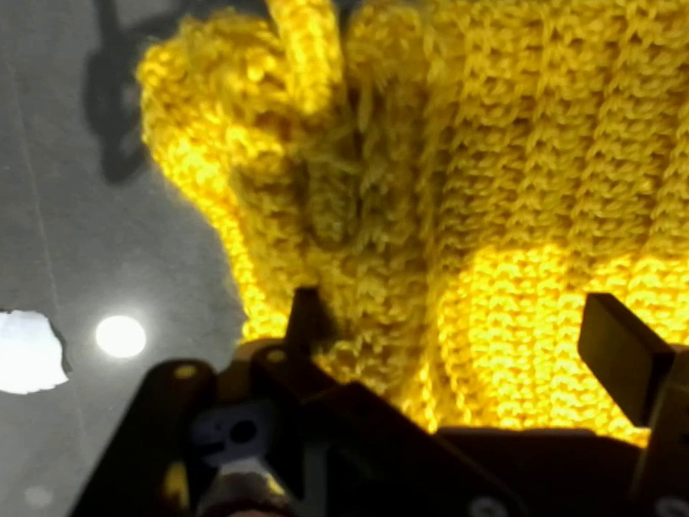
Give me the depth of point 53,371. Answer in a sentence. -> The camera sees point 53,371 at a depth of 224 mm.
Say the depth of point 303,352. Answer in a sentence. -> Point 303,352 is at a depth of 122 mm.
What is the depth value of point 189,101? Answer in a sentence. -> Point 189,101 lies at roughly 157 mm from the camera.
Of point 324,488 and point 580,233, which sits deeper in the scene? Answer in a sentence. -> Out of point 324,488 and point 580,233, the one further from the camera is point 580,233.
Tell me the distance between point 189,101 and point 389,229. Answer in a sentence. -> The segment joining point 189,101 and point 389,229 has a length of 70 mm.
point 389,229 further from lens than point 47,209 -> no
